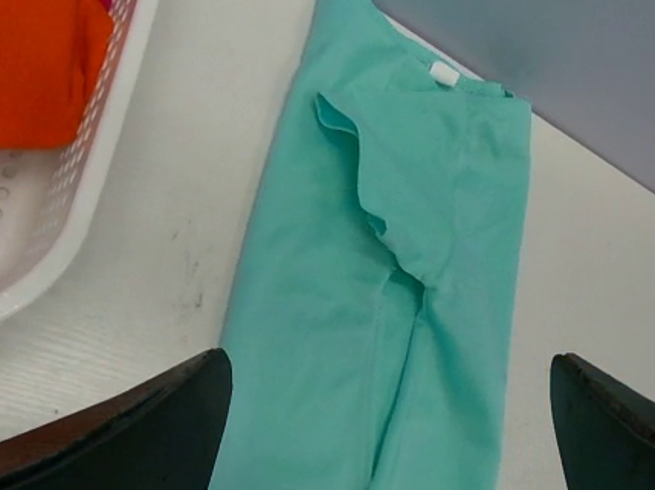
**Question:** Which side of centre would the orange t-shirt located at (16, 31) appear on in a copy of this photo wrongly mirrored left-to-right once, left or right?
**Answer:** right

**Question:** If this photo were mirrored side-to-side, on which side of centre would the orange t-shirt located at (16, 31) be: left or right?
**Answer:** right

